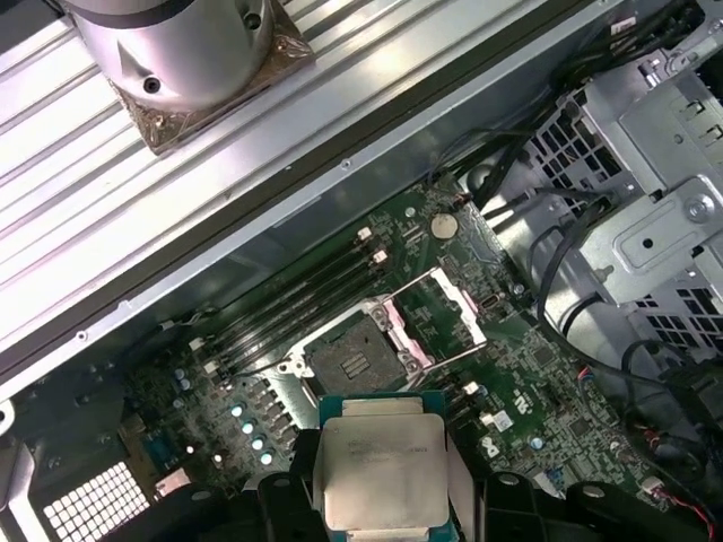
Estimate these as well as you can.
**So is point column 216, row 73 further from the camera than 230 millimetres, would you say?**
Yes.

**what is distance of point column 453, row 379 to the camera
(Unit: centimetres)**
Approximately 32.8 centimetres.

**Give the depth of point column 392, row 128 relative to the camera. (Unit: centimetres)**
Approximately 19.8 centimetres.

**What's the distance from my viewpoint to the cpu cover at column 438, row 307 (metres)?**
Approximately 0.339 metres.

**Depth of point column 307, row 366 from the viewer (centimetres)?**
Approximately 33.6 centimetres.

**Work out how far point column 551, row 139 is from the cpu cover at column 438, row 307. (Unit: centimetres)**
Approximately 14.5 centimetres.

